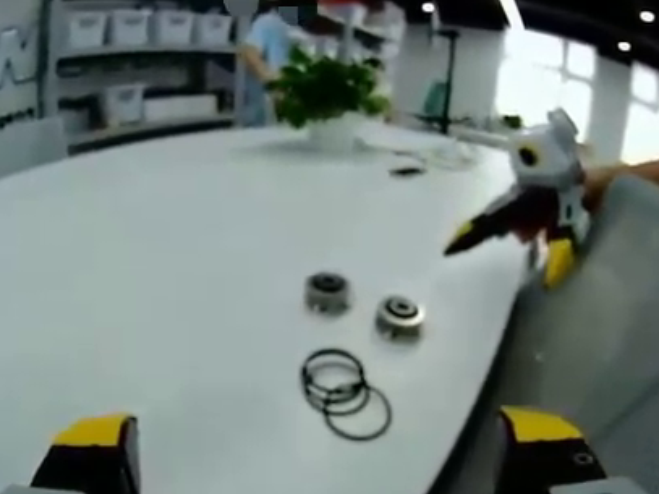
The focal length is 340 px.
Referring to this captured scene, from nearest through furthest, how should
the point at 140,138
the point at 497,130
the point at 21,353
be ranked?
the point at 21,353 < the point at 140,138 < the point at 497,130

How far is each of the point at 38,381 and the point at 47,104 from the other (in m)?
2.251

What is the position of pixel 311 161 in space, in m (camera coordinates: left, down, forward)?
(0.044, -0.221, 0.865)

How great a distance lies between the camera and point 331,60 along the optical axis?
86.8cm

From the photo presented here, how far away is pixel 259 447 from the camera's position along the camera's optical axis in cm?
17.3

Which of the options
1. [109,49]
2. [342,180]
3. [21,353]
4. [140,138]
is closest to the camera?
[21,353]

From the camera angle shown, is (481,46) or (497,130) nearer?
(497,130)

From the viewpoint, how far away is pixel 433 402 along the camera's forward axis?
0.217 metres

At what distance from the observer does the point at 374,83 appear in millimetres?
902

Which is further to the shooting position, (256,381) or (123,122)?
(123,122)

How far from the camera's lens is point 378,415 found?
205mm

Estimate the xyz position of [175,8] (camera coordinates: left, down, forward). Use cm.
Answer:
(122.6, -198.4, 212.5)

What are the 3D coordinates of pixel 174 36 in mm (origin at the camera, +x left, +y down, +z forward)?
(1035, -1457, 1856)

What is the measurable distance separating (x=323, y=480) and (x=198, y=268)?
25.4cm

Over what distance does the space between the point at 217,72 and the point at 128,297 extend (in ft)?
10.243

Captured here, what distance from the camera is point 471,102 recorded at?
4.820 m

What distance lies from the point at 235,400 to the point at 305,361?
0.059 metres

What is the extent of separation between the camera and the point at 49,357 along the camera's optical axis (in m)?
0.194

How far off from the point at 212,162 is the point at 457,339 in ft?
2.292

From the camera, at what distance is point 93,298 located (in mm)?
271

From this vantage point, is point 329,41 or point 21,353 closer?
point 21,353

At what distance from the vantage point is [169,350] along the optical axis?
9.13 inches

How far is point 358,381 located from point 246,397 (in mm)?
79
